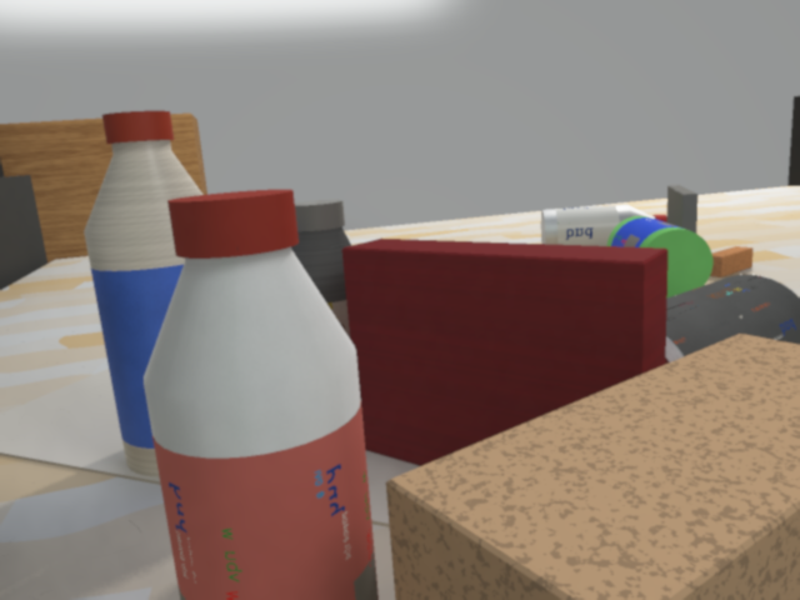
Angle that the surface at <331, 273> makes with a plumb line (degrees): 22
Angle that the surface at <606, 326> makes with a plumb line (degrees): 0
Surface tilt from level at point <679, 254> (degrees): 90
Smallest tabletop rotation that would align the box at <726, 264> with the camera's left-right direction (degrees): 36
